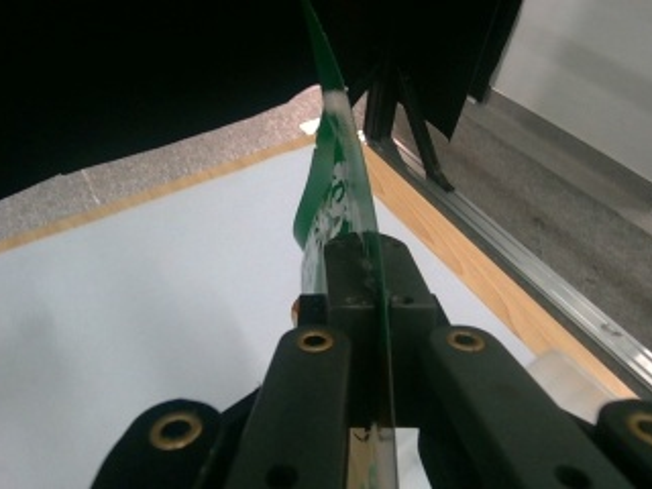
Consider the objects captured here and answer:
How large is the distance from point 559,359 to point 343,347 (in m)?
0.281

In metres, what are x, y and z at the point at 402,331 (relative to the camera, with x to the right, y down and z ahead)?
(0.013, 0.015, 0.078)

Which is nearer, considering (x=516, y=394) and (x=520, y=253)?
(x=516, y=394)

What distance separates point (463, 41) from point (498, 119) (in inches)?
24.42

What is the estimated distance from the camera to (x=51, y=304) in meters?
0.402

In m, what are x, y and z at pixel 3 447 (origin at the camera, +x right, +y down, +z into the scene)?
(-0.240, 0.151, 0.325)

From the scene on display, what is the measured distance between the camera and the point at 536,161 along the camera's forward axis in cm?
159.2

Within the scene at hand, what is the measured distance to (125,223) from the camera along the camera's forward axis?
46.9 cm

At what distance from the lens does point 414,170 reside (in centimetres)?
157.1

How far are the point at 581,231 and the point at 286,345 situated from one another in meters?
1.545

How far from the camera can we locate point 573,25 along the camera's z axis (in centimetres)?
141.2

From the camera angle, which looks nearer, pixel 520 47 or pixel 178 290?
pixel 178 290

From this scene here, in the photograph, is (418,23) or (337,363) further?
(418,23)

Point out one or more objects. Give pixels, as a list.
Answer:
- pouch (331, 192)

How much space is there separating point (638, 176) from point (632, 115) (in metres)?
0.206

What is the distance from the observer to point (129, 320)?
396 millimetres

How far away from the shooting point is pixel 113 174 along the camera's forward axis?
1541mm

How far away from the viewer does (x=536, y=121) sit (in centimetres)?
166.1
